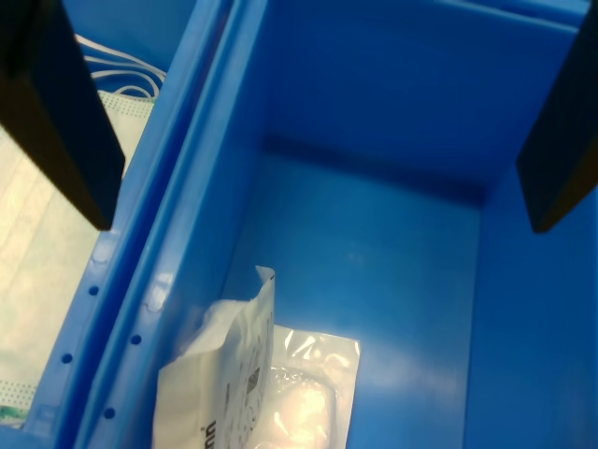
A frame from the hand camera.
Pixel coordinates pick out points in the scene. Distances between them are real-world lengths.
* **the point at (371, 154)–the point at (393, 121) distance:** 34 millimeters.
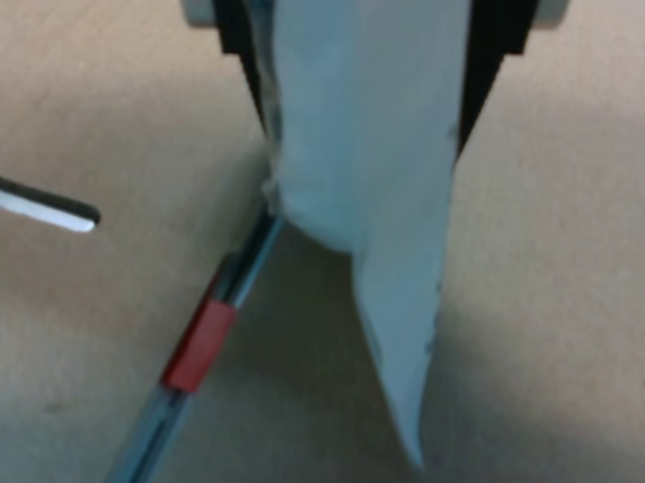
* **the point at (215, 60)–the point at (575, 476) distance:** 99 millimeters.
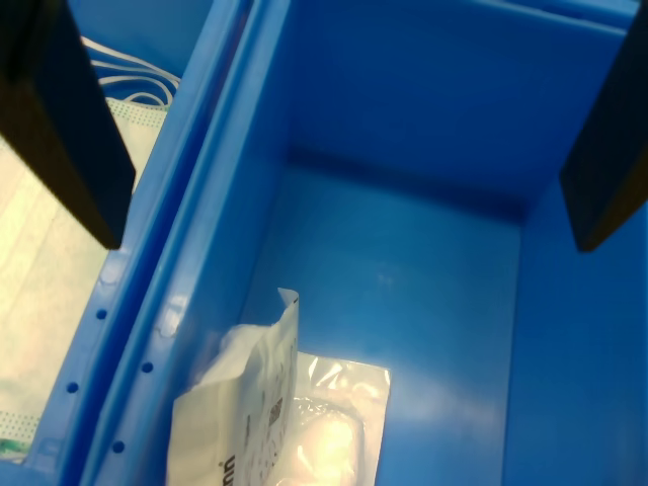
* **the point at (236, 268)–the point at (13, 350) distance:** 108 millimeters.
